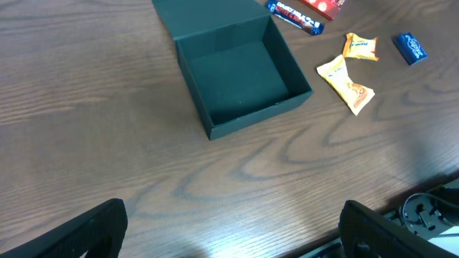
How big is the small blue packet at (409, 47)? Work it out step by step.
Physical size: about 7.8 cm
Edge pixels: (401, 34), (419, 61)
Size in pixels = sqrt((419 - 401)^2 + (61 - 34)^2) = 32 px
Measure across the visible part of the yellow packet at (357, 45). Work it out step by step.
Physical size: about 6.6 cm
Edge pixels: (345, 44), (375, 48)
Size in pixels = sqrt((375 - 345)^2 + (48 - 44)^2) = 30 px
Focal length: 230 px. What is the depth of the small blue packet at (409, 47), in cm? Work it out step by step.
Distance = focal length * physical size / size in pixels = 230 * 7.8 / 32 = 56.1 cm
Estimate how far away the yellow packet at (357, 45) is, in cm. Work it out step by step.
Distance = focal length * physical size / size in pixels = 230 * 6.6 / 30 = 50.6 cm
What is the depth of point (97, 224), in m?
0.076
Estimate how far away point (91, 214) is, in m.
0.076
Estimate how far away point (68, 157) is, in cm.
41.1
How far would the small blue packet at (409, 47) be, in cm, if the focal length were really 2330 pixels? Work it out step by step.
Distance = focal length * physical size / size in pixels = 2330 * 7.8 / 32 = 567.9 cm
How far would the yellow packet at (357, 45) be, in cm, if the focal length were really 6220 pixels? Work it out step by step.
Distance = focal length * physical size / size in pixels = 6220 * 6.6 / 30 = 1368.4 cm
